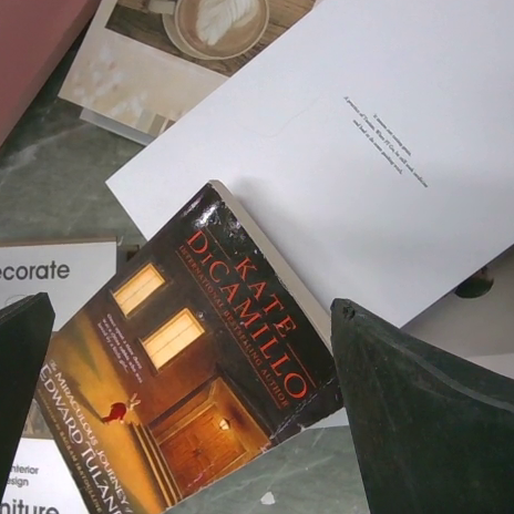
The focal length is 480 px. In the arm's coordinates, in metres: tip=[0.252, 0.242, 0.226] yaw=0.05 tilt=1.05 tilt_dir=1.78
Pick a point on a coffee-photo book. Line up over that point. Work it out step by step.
Coffee-photo book: pixel (174, 36)
Going straight down, the gripper lands at: (249, 314)
Error right in the image ≈ -0.061 m
Error up in the image ≈ 0.198 m
Image right, in the arm's axes = (cos(yaw), sin(yaw)) = (cos(0.05), sin(0.05)) = (0.999, 0.050)
Image up, in the arm's axes = (-sin(yaw), cos(yaw)) = (-0.050, 0.999)
Move = error right · image right + error up · image up = -0.061 · (0.999, 0.050) + 0.198 · (-0.050, 0.999) = (-0.071, 0.195) m
Target = tip + move = (0.252, 0.242) + (-0.071, 0.195) = (0.181, 0.437) m
Distance to move = √((-0.071)² + 0.195²) = 0.208 m
Lined up before moving (within 0.02 m)? 0.208 ≥ 0.02, so no
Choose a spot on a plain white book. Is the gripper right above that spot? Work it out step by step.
Plain white book: pixel (497, 83)
Going straight down, the gripper lands at: (249, 314)
Error right in the image ≈ 0.133 m
Error up in the image ≈ 0.123 m
Image right, in the arm's axes = (cos(yaw), sin(yaw)) = (cos(0.05), sin(0.05)) = (0.999, 0.050)
Image up, in the arm's axes = (-sin(yaw), cos(yaw)) = (-0.050, 0.999)
Move = error right · image right + error up · image up = 0.133 · (0.999, 0.050) + 0.123 · (-0.050, 0.999) = (0.127, 0.130) m
Target = tip + move = (0.252, 0.242) + (0.127, 0.130) = (0.379, 0.372) m
Distance to move = √(0.127² + 0.130²) = 0.182 m
Lined up (within 0.02 m)? 0.182 ≥ 0.02, so no
